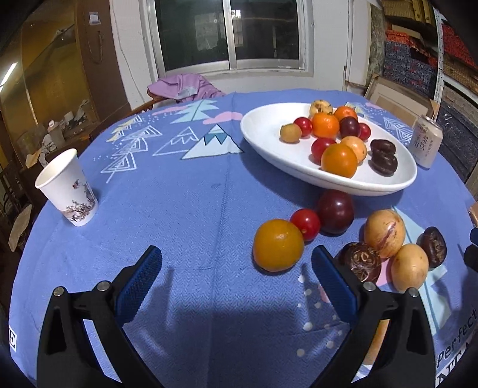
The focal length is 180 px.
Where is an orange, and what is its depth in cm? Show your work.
Position in the image: (277, 247)
Opposite edges: (253, 242), (303, 249)
Size in pixels = √((303 − 253)² + (249 − 242)²) = 50 px
True size ≈ 3.4 cm
Distance = focal length × true size / size in pixels = 180 × 3.4 / 50 = 12.2 cm
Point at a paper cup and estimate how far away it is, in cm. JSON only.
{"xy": [82, 202], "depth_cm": 16.8}
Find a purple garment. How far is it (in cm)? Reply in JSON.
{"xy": [183, 88], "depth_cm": 85.0}
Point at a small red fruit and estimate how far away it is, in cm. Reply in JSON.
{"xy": [306, 220], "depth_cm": 13.5}
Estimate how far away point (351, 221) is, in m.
0.14
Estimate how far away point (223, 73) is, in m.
1.07
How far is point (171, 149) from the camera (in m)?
0.28
